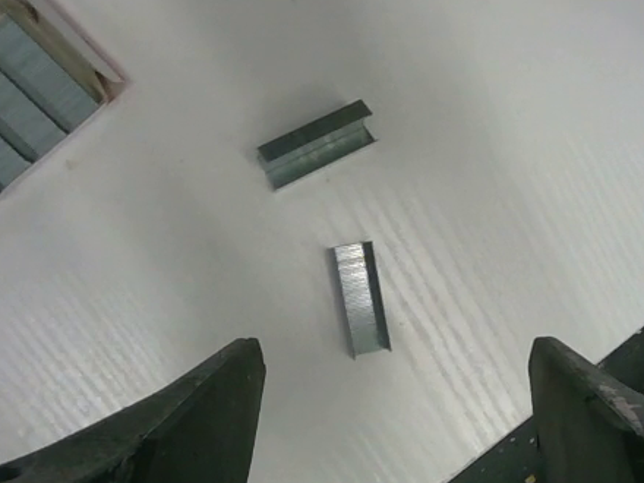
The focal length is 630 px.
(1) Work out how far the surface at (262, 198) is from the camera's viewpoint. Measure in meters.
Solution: 0.204 m
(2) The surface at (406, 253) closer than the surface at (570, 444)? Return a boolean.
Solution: false
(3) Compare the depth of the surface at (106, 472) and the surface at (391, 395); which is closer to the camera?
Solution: the surface at (106, 472)
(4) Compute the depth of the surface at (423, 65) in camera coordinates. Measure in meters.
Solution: 0.213 m
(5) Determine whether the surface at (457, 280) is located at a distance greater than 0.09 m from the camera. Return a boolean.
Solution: true
